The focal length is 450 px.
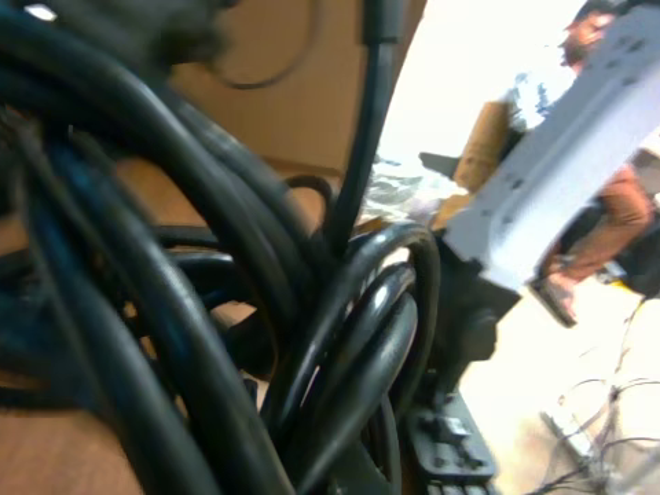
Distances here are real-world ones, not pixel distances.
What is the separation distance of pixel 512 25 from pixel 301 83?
1.888 m

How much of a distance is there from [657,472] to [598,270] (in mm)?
1288

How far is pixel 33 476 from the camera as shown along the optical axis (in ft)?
0.966

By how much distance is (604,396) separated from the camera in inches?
65.04

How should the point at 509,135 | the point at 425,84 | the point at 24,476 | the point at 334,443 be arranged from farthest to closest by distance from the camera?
the point at 509,135 > the point at 425,84 > the point at 24,476 > the point at 334,443

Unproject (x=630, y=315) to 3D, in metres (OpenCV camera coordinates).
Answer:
(1.398, 0.319, 2.190)

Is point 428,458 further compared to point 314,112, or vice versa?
point 314,112

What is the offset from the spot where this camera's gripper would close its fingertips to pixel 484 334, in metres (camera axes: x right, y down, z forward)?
(0.131, 0.036, 0.272)

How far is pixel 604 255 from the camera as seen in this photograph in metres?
2.282

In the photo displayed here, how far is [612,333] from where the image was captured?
2.189m

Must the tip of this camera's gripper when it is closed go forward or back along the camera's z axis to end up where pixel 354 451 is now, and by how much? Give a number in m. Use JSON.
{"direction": "back", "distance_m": 0.030}

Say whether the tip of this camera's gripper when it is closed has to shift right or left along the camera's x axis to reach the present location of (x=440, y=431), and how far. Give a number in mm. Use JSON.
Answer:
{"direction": "right", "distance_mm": 104}

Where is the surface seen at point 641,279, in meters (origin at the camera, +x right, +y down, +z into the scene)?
(1.529, 0.160, 2.315)

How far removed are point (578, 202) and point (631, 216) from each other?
7.161ft

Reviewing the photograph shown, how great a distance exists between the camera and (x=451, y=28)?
2233mm

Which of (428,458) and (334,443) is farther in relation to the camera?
(428,458)

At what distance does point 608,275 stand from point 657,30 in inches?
99.94

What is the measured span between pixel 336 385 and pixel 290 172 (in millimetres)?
782

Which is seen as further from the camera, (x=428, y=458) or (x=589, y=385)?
(x=589, y=385)

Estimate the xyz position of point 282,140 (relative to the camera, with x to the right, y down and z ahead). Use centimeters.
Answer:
(-9.4, -20.6, 86.2)

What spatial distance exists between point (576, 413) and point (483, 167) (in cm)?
147.9

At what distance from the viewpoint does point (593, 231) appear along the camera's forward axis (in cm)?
229.3

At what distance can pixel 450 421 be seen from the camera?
404mm

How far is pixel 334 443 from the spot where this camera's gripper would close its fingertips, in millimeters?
27

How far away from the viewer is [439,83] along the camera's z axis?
2.387 m

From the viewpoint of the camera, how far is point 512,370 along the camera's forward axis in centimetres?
180.2

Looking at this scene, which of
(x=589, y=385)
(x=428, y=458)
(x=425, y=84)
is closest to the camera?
(x=428, y=458)
